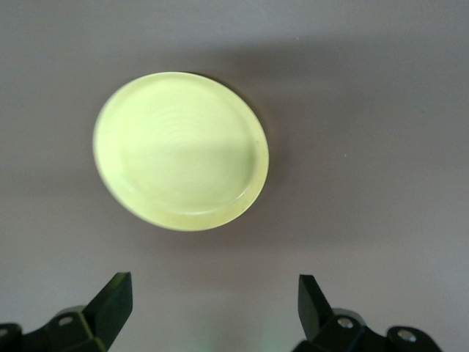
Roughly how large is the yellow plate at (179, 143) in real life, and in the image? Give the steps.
True span ≈ 19.3 cm
Opposite edges: (94, 151), (267, 151)
Span in pixels = 267 - 94 = 173 px
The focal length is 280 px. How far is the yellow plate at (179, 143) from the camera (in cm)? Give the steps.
Distance = focal length * true span / span in pixels = 280 * 19.3 / 173 = 31.2 cm
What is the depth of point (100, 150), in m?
0.314
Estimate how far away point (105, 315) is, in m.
0.120
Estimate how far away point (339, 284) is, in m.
0.407
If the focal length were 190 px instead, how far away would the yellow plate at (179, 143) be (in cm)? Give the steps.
Distance = focal length * true span / span in pixels = 190 * 19.3 / 173 = 21.2 cm
